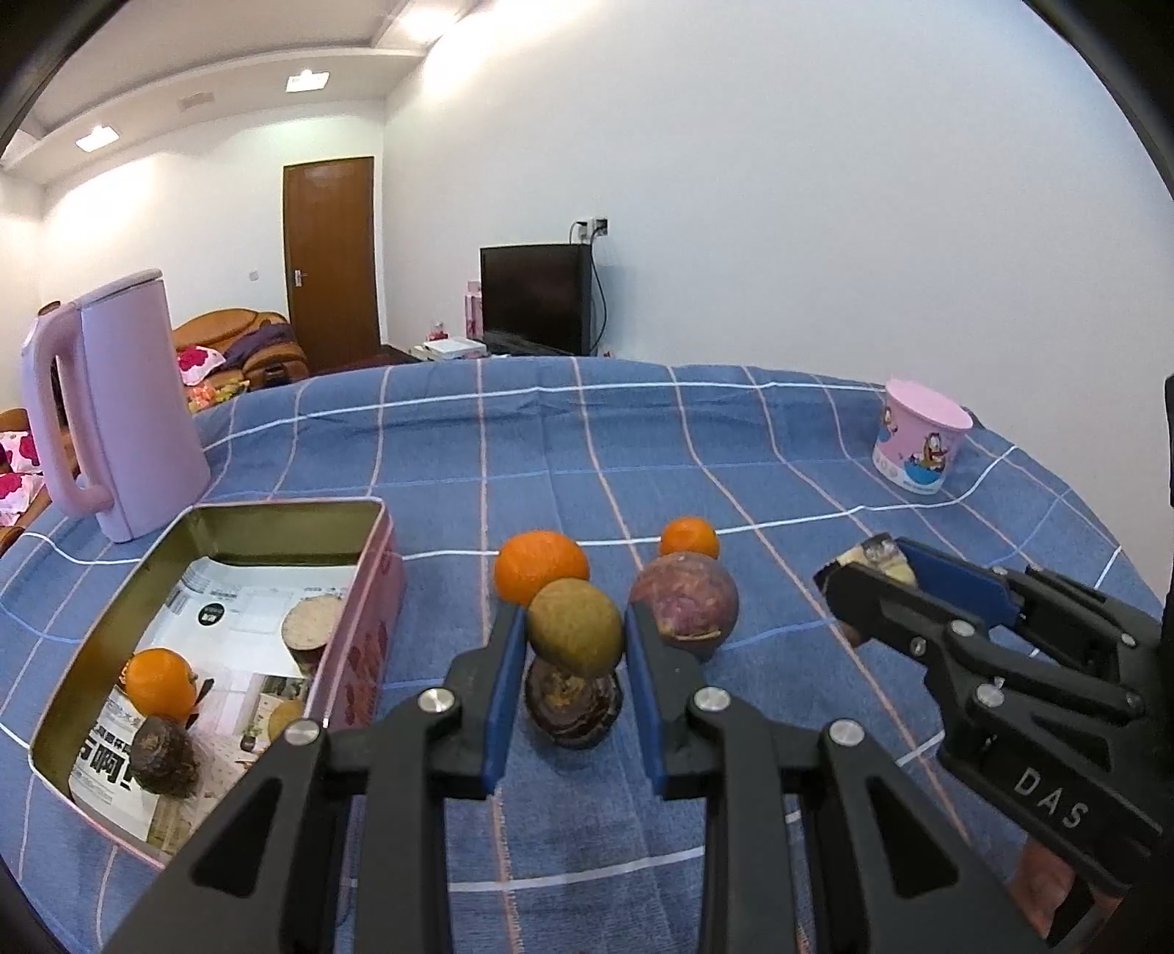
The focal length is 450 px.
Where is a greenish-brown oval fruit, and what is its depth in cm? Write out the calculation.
Position in the image: (572, 621)
Endpoints: (553, 665), (601, 591)
Size in the image = √((601 - 553)² + (665 - 591)²) = 88 px
Real size ≈ 2.3 cm
Distance from the camera = focal length × real size / size in the image = 450 × 2.3 / 88 = 11.8 cm
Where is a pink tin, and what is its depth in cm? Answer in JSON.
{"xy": [923, 425], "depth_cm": 31.0}
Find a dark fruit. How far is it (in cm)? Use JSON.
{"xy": [690, 594], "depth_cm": 17.5}
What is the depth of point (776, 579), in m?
0.240
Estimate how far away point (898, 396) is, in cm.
33.2
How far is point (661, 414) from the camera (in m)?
0.388
